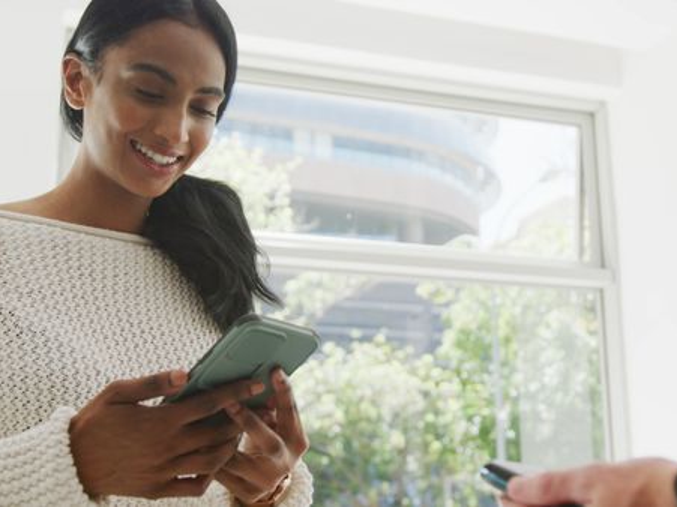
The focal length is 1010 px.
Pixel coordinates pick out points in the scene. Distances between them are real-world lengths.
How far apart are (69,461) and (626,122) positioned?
304cm

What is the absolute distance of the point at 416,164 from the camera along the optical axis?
11.6 ft

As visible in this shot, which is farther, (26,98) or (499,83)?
(499,83)

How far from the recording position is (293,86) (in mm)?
3438

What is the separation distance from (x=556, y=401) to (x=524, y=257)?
0.52 meters

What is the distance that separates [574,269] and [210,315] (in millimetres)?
2414

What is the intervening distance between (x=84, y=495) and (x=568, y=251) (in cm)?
289

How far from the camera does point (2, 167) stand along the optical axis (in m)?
2.86

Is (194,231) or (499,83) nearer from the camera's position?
(194,231)

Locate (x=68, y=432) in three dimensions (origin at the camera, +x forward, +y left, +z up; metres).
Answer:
(1.08, 0.29, -0.19)

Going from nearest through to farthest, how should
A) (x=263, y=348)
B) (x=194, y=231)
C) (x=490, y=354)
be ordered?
(x=263, y=348)
(x=194, y=231)
(x=490, y=354)

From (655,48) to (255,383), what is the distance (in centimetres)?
290

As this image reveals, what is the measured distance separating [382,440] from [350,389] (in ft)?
0.65

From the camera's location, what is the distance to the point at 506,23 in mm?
3458

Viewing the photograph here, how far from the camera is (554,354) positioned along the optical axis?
3.60 meters

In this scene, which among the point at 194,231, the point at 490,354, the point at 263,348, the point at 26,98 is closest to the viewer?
the point at 263,348

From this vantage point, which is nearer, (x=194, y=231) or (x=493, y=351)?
(x=194, y=231)

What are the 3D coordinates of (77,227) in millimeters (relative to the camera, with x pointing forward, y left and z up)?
(1384, 352, 35)

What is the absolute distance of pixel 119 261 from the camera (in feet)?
4.57

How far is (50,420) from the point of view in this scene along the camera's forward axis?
3.61ft

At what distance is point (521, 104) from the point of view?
377 centimetres

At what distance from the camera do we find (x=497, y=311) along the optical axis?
11.6ft

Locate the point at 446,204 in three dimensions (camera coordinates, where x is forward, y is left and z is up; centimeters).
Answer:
(356, -38, 17)
